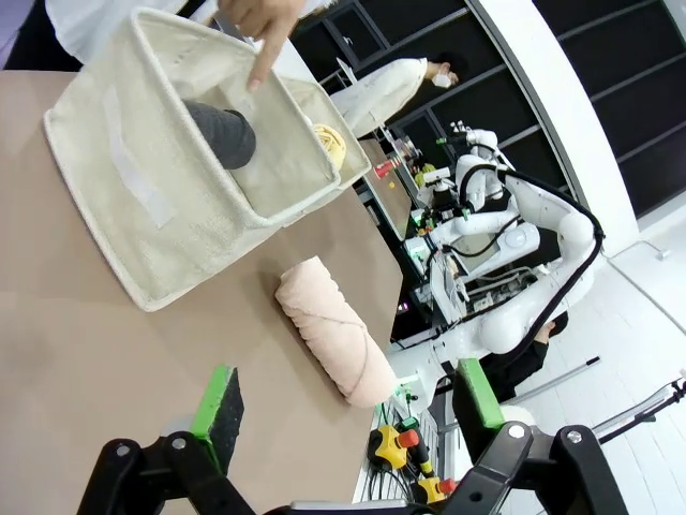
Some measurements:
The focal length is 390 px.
- Is the point at (379, 187) or is the point at (667, 397) the farther one from the camera?
- The point at (379, 187).
- I want to know how far the point at (224, 497) is from the camera.
- About 8.0 cm.
- Tell me the distance between the point at (322, 31) and the point at (667, 397).
- About 490.3 cm.
- What's the distance from my viewpoint to the point at (53, 111)?
- About 26.4 cm.
- For this image, determine the depth of the point at (152, 61).
- About 22.9 cm.
